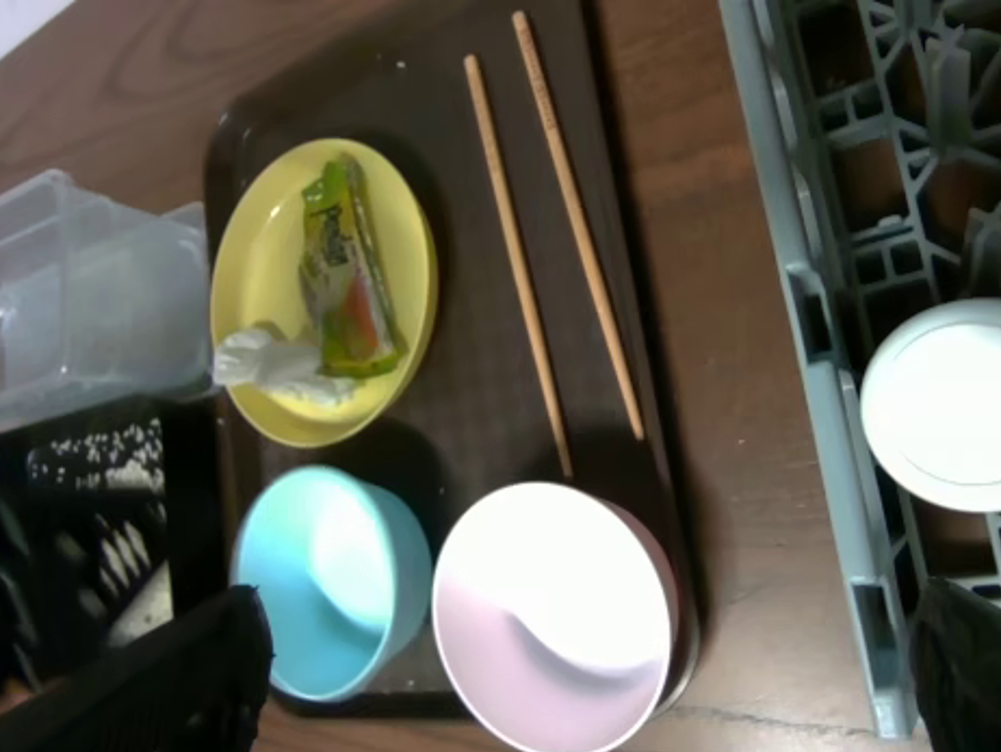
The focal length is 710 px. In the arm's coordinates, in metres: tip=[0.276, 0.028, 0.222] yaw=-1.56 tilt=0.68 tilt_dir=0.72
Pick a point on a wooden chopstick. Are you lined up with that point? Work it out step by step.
Wooden chopstick: pixel (555, 144)
Where the gripper would land if lowered vertically: (831, 505)
Offset right in the image ≈ -0.130 m
Offset up in the image ≈ 0.177 m
Image right, in the arm's axes = (cos(yaw), sin(yaw)) = (cos(-1.56), sin(-1.56)) = (0.011, -1.000)
Image up, in the arm's axes = (-sin(yaw), cos(yaw)) = (1.000, 0.011)
Move = offset right × image right + offset up × image up = -0.130 × (0.011, -1.000) + 0.177 × (1.000, 0.011) = (0.176, 0.132) m
New position = tip + move = (0.276, 0.028) + (0.176, 0.132) = (0.452, 0.160) m
Length of the move = √(0.176² + 0.132²) = 0.220 m
Lined up (within 0.02 m)? 0.220 ≥ 0.02, so no
